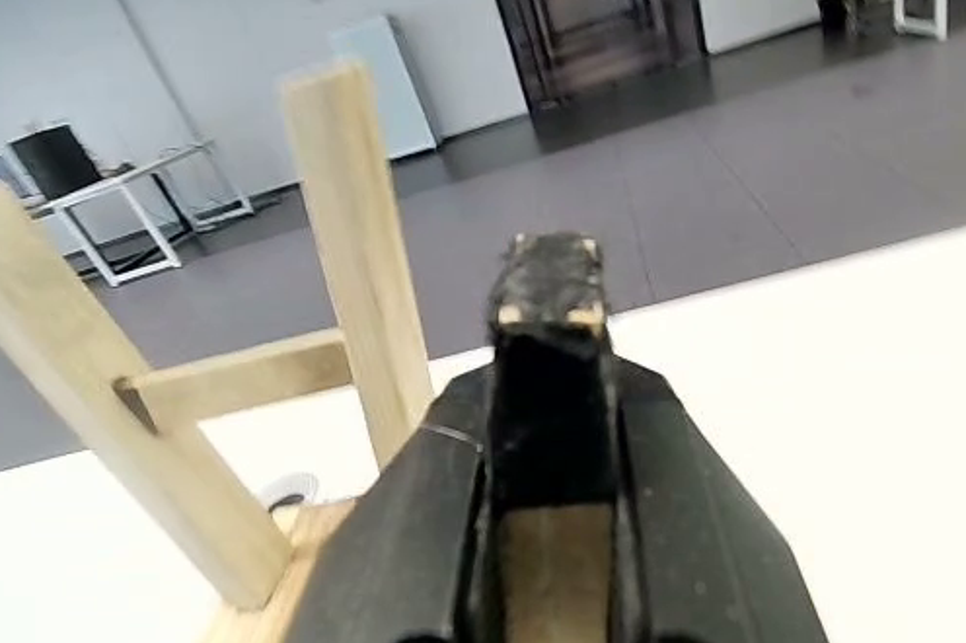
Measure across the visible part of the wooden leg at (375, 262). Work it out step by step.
Actual size ~ 2.9 cm
Edge pixels: (325, 275), (406, 255)
Apparent size = sqrt((406 - 325)**2 + (275 - 255)**2) = 83 px
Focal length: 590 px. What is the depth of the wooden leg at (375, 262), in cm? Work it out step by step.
Distance from the camera = focal length * actual size / apparent size = 590 * 2.9 / 83 = 20.6 cm
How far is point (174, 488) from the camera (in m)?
0.263
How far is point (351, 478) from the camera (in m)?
0.390
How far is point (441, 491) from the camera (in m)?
0.067
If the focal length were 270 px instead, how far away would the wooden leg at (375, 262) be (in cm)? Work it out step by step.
Distance from the camera = focal length * actual size / apparent size = 270 * 2.9 / 83 = 9.4 cm
